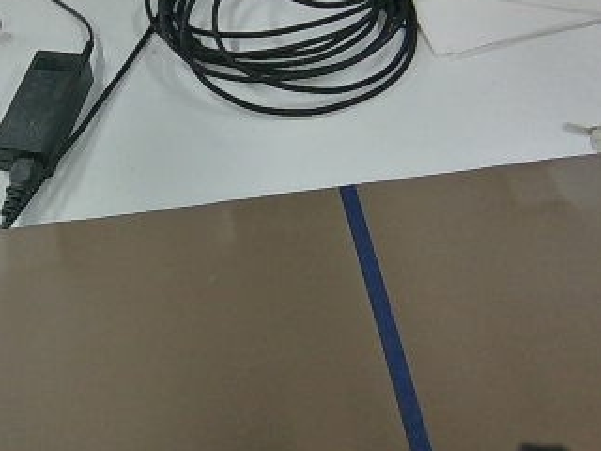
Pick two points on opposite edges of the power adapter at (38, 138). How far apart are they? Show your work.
True size ≈ 5.2 cm
Edges: (2, 120), (62, 151)
Size in pixels = √((62 - 2)² + (151 - 120)²) = 68 px
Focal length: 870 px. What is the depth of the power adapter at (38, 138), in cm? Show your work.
Distance = focal length × true size / size in pixels = 870 × 5.2 / 68 = 66.5 cm
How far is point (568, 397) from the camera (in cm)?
42.4
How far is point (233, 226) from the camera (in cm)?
51.1
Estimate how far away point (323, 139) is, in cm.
64.6
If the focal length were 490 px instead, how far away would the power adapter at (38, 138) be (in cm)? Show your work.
Distance = focal length × true size / size in pixels = 490 × 5.2 / 68 = 37.5 cm
